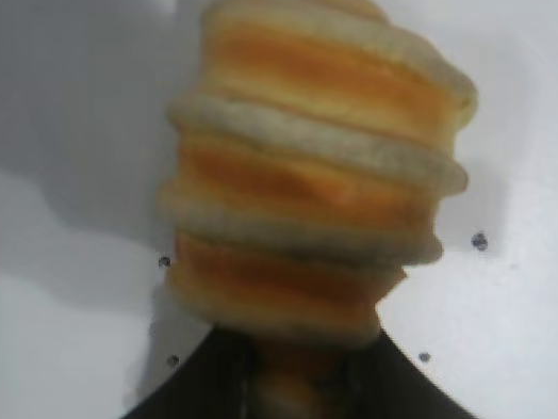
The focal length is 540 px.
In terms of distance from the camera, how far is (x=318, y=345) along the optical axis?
98 mm

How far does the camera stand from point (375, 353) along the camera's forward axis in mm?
92

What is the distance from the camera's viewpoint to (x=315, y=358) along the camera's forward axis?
0.099m

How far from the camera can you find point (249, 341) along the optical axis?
0.097 m

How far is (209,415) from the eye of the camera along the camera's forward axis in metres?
0.074
